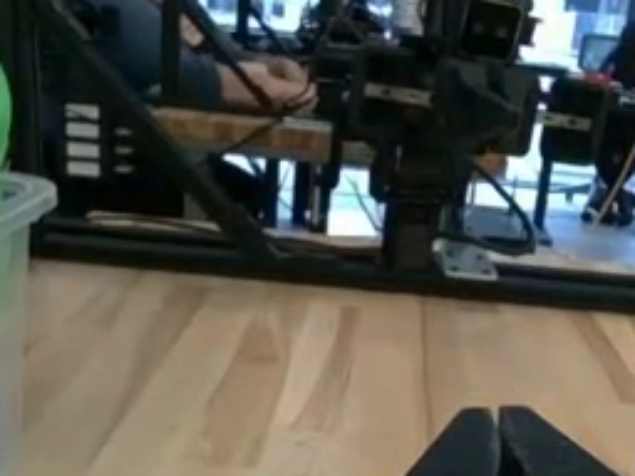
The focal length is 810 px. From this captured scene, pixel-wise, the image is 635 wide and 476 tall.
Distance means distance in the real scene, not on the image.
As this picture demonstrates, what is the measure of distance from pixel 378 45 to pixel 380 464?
0.974ft

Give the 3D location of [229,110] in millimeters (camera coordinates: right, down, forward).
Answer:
(-184, -276, 1860)

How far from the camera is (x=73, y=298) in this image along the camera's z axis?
0.694 metres

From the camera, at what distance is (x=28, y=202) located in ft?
1.301

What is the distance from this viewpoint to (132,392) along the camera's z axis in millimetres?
532

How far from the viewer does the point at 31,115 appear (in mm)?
762

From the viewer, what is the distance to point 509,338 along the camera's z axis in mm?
665

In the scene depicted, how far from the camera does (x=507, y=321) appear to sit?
706mm

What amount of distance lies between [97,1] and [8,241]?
1.806m

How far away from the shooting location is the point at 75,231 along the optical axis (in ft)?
2.722

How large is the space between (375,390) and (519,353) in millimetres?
147

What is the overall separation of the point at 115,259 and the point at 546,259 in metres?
0.440

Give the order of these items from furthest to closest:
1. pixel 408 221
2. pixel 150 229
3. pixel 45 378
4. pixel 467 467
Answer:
pixel 150 229
pixel 408 221
pixel 45 378
pixel 467 467

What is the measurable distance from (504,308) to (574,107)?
203 mm

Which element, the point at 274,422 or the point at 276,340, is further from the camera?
the point at 276,340

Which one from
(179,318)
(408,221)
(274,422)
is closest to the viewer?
(274,422)

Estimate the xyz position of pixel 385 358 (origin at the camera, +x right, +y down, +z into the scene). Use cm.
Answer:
(5.3, 9.1, 60.9)

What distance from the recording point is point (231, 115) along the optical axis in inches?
71.48

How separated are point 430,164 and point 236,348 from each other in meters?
0.247

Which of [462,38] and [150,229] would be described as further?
[150,229]

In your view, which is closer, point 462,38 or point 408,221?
point 462,38

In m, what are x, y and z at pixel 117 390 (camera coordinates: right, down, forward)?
(-0.126, 0.099, 0.535)

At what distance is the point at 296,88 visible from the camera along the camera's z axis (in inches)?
76.75
